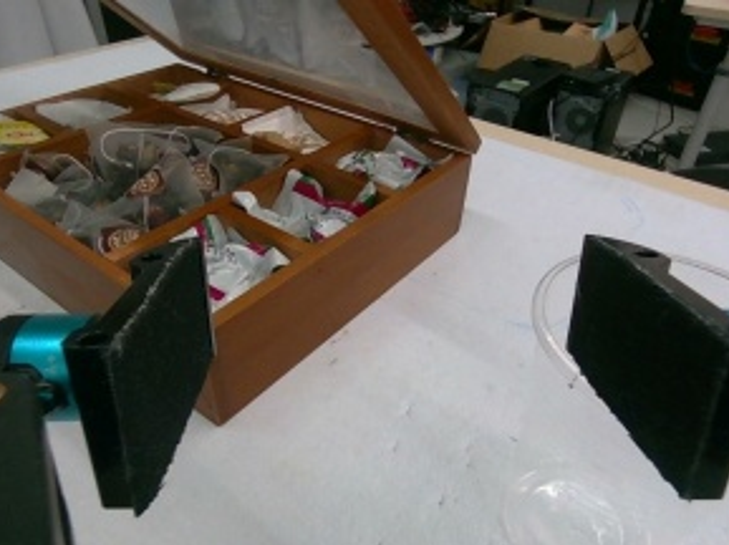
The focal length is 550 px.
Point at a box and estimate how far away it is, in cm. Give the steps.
Location: (530, 31)
Edge pixels: (488, 39), (642, 44)
Size in the image = sqrt((642 - 488)^2 + (44 - 39)^2) = 154 px
Actual size: about 63.5 cm
Depth = focal length * actual size / size in the image = 550 * 63.5 / 154 = 226.8 cm
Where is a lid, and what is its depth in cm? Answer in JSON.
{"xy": [334, 51], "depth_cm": 31.7}
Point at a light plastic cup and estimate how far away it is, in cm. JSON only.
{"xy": [599, 515], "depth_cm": 19.4}
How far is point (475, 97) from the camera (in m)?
1.57
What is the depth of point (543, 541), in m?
0.19
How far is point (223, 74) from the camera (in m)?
0.41
